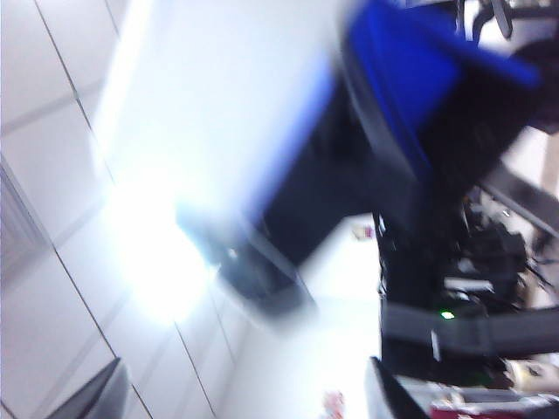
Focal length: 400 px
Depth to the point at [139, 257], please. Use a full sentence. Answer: The distance from the camera to the point at [139, 257] is 95.2 inches.
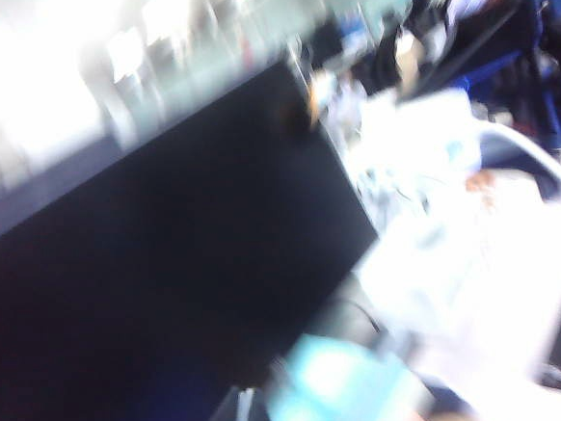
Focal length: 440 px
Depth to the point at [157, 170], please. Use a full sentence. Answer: The distance from the camera to the point at [157, 170] is 16.9 inches.
